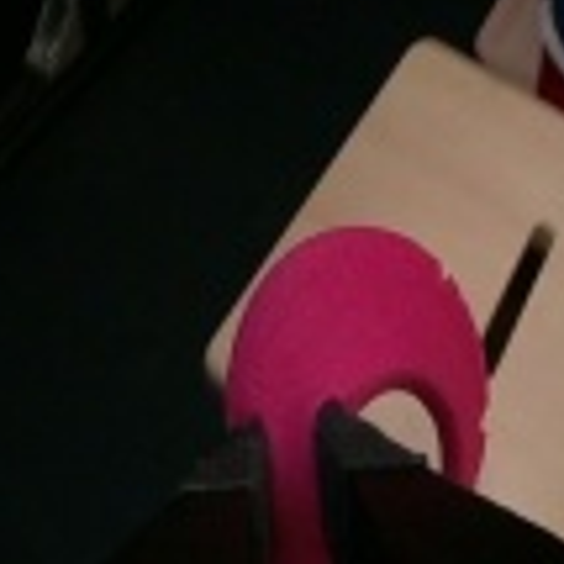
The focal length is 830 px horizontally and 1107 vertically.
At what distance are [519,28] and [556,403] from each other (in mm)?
285

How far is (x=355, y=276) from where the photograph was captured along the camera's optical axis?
0.15 m

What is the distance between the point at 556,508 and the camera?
231 millimetres

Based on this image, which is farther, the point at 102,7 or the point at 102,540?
the point at 102,7

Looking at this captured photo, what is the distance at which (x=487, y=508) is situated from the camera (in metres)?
0.10

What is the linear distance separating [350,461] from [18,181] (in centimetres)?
35.3

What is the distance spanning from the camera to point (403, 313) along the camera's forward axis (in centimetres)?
14.9

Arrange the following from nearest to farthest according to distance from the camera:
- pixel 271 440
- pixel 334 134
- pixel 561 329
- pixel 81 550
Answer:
pixel 271 440 → pixel 561 329 → pixel 81 550 → pixel 334 134

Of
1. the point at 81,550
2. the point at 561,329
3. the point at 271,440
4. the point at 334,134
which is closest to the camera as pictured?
the point at 271,440

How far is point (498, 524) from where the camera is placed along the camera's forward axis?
9.6 centimetres

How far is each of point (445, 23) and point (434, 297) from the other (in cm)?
38.1

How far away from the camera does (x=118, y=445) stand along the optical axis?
14.24 inches

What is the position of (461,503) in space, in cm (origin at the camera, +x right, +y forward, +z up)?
(2.2, 10.2, -2.1)

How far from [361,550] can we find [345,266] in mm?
49

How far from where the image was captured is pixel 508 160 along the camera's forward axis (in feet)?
0.95

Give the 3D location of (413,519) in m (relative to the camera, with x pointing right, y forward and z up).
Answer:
(0.016, 0.099, -0.022)

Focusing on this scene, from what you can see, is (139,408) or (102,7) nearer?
(139,408)

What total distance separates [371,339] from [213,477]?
42 millimetres

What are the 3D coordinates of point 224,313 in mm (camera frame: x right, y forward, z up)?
(-28, 398, -12)

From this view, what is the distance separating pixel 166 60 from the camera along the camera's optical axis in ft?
1.58

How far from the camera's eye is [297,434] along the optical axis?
141 millimetres

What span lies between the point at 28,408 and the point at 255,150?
0.16 m
